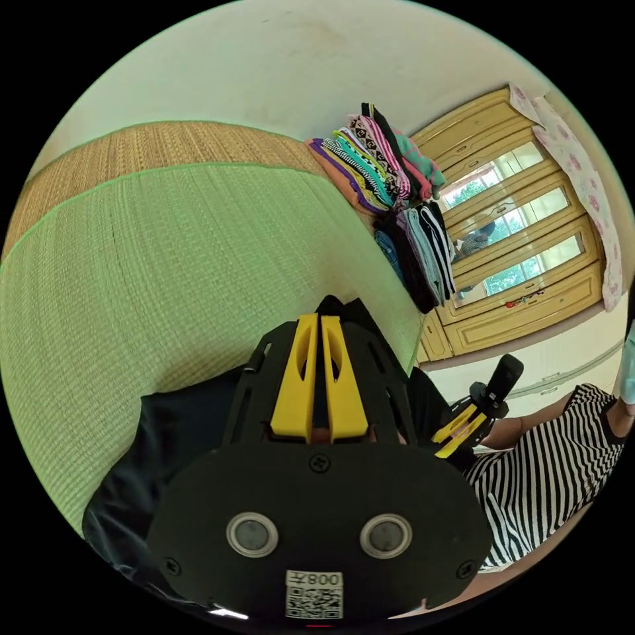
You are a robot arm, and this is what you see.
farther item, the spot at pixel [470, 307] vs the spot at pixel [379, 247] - The spot at pixel [470, 307]
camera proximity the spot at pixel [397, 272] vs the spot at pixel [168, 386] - The spot at pixel [168, 386]
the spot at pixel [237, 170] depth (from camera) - 39 centimeters
